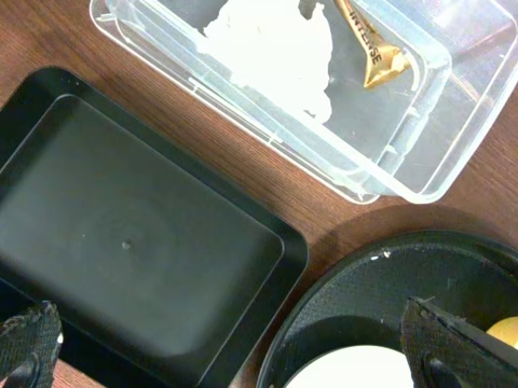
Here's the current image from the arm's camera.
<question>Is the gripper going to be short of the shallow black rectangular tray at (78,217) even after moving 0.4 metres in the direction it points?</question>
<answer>no</answer>
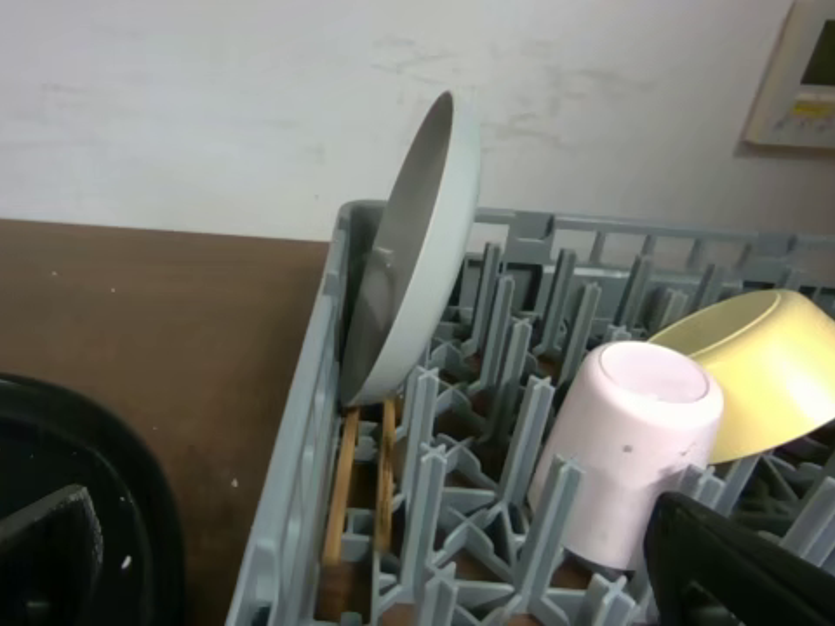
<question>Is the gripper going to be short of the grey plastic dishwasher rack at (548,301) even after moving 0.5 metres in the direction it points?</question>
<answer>no</answer>
